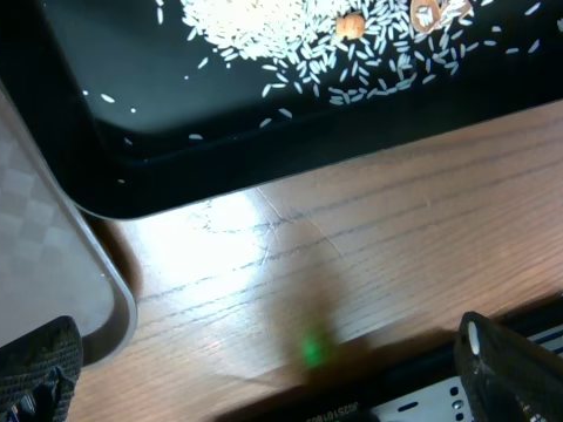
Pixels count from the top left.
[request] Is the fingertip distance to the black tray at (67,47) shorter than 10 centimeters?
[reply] No.
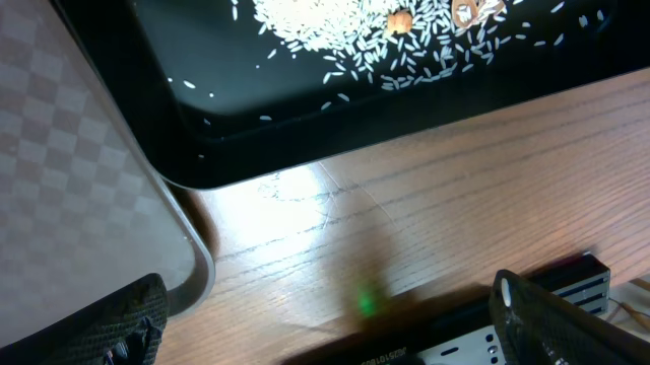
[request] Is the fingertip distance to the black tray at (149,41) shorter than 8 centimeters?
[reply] No.
